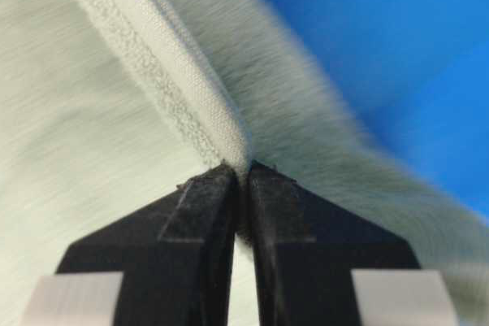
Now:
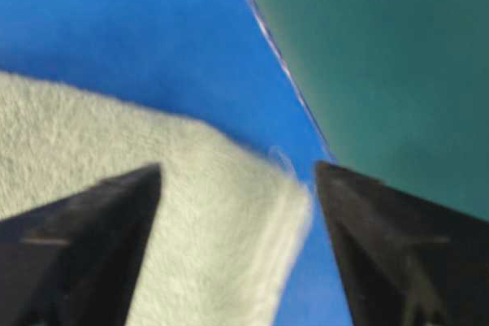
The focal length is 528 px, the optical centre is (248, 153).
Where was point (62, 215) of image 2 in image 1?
on the gripper
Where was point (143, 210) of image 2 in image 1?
on the gripper
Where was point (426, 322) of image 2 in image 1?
on the gripper
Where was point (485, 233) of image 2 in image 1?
on the gripper
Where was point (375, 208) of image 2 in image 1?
on the gripper
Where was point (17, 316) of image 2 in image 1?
on the gripper
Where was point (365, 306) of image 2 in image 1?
on the gripper
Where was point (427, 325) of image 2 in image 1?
on the gripper
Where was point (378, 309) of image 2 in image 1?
on the gripper
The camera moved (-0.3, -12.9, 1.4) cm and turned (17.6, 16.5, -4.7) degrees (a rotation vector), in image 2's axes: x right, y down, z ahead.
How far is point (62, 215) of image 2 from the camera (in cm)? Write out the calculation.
Same point in image 1: it moves with the camera, so can't triangulate
Depth by eye ≈ 10.4 cm
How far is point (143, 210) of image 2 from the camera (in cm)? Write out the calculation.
Same point in image 1: it moves with the camera, so can't triangulate
Depth by eye ≈ 11.9 cm
